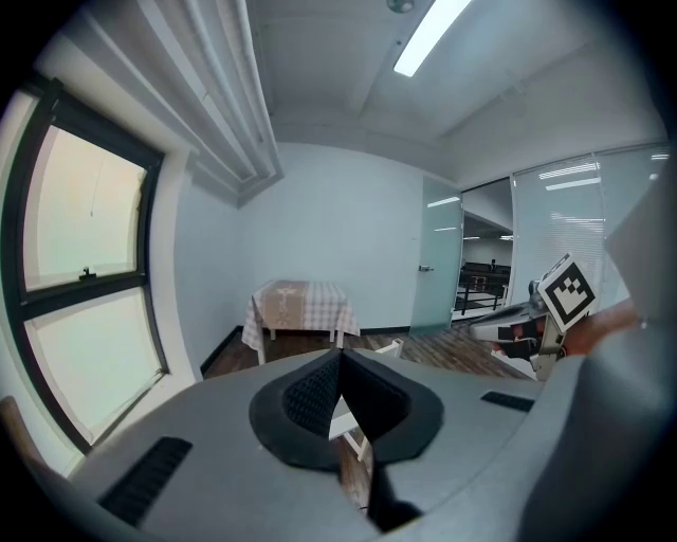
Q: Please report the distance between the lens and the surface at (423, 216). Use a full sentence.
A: The distance between the lens and the surface at (423, 216) is 2.13 m.
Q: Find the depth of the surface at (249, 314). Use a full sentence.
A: From the viewpoint of this photo, the surface at (249, 314) is 1.17 m away.
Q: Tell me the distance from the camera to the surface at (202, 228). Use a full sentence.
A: The surface at (202, 228) has a depth from the camera of 1.06 m.
